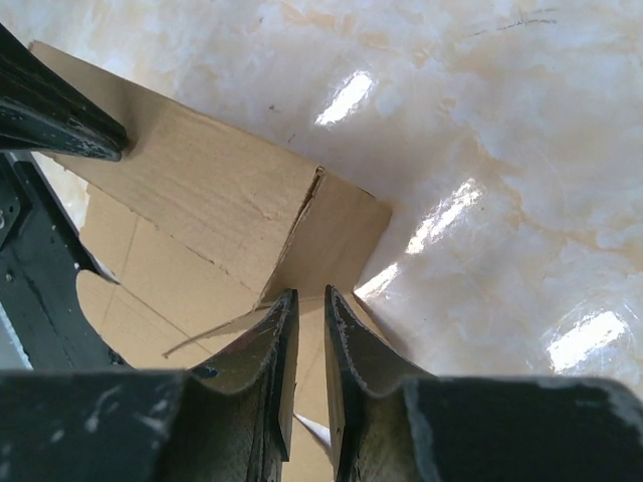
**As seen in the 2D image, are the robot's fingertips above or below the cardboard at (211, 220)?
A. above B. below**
B

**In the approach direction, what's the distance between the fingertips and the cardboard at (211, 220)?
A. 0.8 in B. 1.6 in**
A

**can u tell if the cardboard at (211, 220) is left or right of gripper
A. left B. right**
A

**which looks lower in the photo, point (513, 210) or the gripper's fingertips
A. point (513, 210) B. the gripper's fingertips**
B

